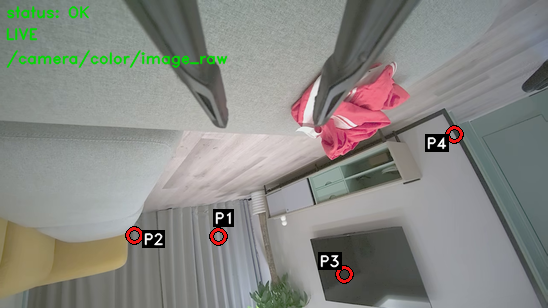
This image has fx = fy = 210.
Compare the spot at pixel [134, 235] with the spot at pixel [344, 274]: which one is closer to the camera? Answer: The spot at pixel [344, 274].
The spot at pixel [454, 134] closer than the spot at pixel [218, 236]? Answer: Yes.
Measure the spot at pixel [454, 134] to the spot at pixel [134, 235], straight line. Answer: About 391 centimeters.
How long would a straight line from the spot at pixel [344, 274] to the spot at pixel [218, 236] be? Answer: About 210 centimeters.
